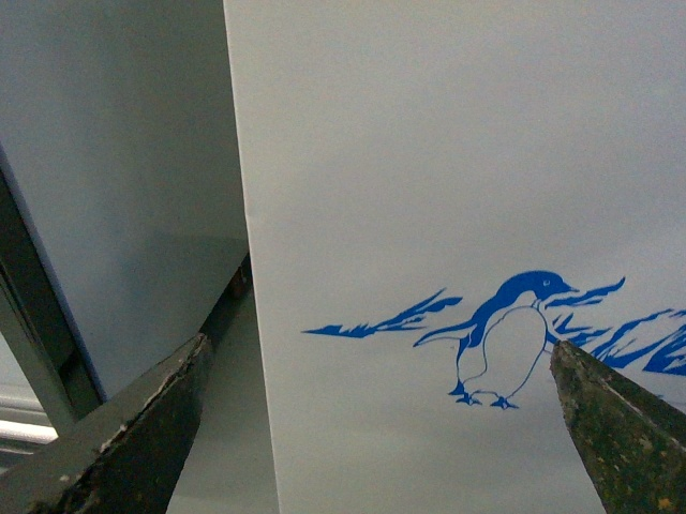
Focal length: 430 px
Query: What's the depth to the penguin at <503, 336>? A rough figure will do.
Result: 30 cm.
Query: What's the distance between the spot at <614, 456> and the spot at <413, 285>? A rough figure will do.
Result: Roughly 21 cm.
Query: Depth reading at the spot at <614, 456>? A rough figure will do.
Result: I'd estimate 8 cm.
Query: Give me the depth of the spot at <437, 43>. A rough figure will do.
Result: About 21 cm.
